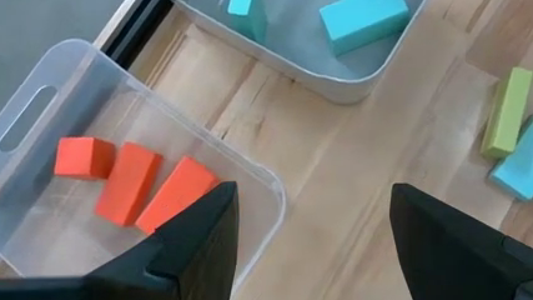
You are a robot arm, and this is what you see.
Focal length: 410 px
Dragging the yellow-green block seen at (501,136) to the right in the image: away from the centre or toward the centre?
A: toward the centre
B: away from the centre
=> B
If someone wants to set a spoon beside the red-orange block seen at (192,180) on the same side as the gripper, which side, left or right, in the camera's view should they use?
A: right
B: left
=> A
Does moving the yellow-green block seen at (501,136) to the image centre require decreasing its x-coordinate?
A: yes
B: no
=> A
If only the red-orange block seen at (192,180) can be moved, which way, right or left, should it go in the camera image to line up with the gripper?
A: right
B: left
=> A
